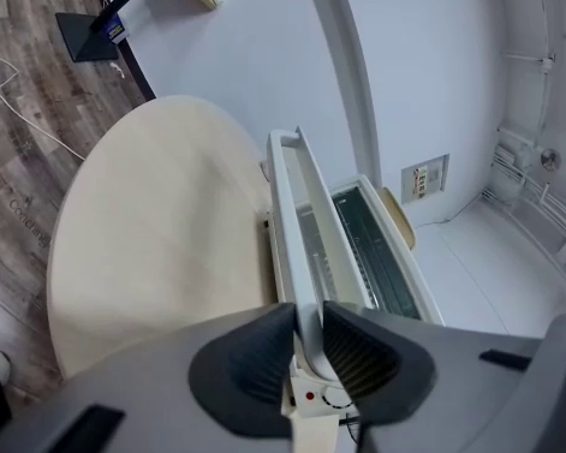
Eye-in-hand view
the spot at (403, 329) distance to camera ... 0.057 m
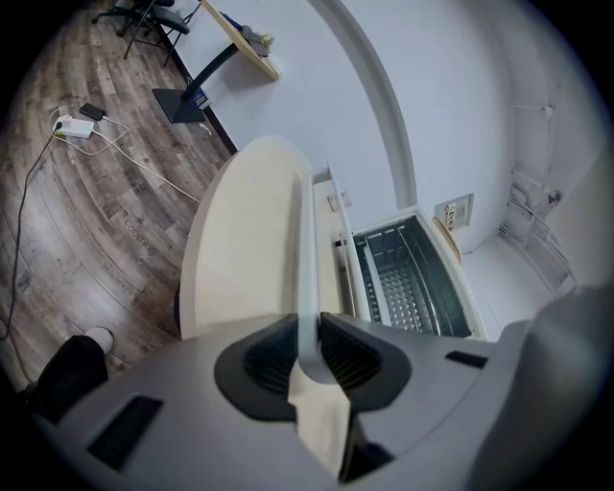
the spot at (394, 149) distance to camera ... 1.019 m
